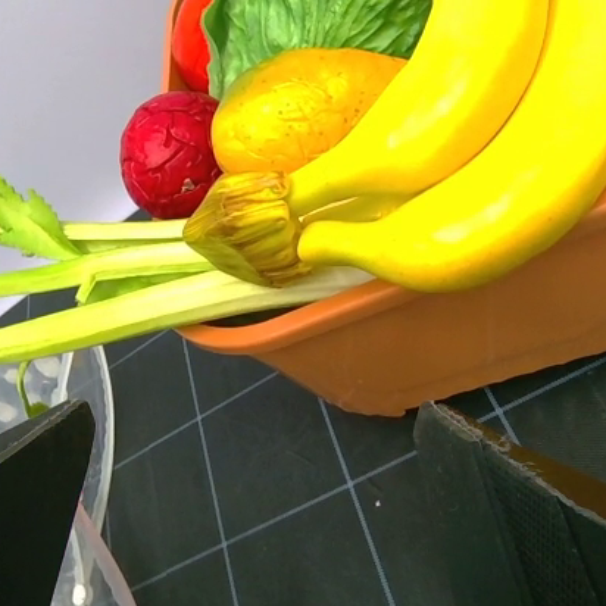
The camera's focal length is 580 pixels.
In this photo, the way the red fruit near (169, 169) must go, left or right, to reach the orange basket near (380, 349) is right.
The position of the lettuce near (246, 30), relative to the red fruit near (169, 169) in the camera's left/right, up/down and forward/back directions, is 3.6 cm to the right, 7.4 cm up and 1.1 cm forward.
toward the lettuce near (246, 30), the camera-relative depth direction for the banana near (506, 206): farther
The horizontal direction the red fruit near (169, 169) must move in the image to reach the banana near (506, 206) is right.
The depth of the orange basket near (380, 349) relative to the banana near (506, 206), from the camera's perspective: farther.
Looking at the image, the banana near (506, 206) is positioned relative to the orange basket near (380, 349) in this vertical direction: up.
